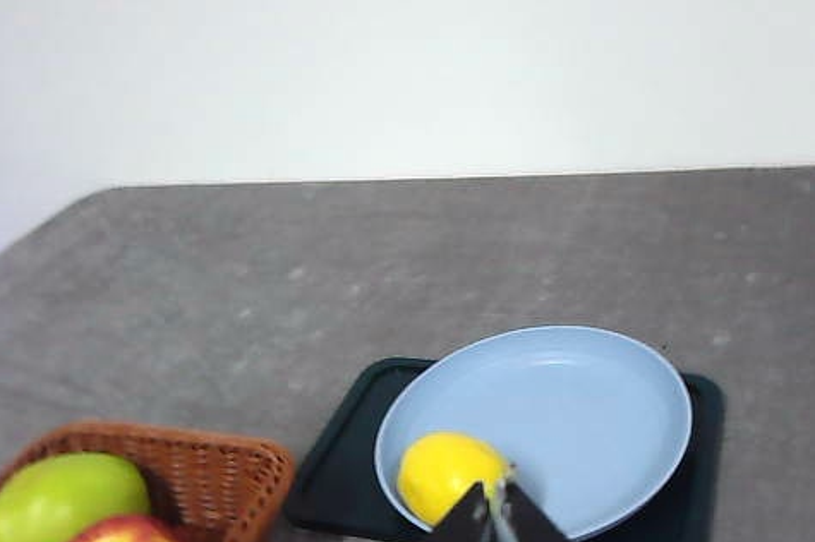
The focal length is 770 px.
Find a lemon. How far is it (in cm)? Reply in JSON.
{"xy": [445, 474], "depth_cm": 42.4}
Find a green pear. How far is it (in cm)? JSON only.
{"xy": [60, 508], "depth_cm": 42.8}
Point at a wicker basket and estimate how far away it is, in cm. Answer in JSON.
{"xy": [215, 460], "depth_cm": 47.1}
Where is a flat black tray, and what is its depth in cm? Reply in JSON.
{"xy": [687, 535], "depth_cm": 42.7}
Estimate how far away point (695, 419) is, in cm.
49.7
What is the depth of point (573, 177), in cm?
81.2
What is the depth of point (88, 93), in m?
0.927
